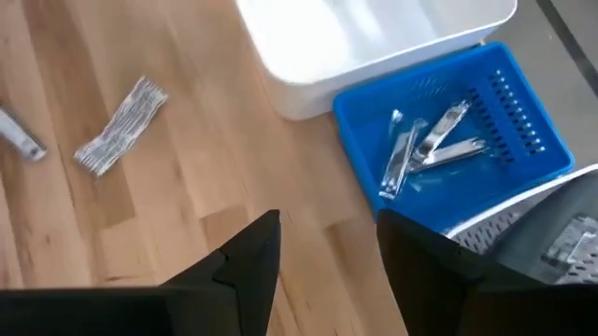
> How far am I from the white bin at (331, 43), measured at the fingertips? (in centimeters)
Around 22.5 centimeters to the white bin at (331, 43).
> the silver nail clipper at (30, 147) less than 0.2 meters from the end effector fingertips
No
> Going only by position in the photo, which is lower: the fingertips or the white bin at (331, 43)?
The fingertips are lower in the photo.
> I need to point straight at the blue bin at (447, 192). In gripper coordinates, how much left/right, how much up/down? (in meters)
Move 0.112 meters right and 0.056 meters down.
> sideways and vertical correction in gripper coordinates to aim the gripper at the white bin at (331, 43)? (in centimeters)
Go 1.3 centimeters right and 6.6 centimeters up.
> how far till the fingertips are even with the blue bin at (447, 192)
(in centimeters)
It's 14.1 centimeters.
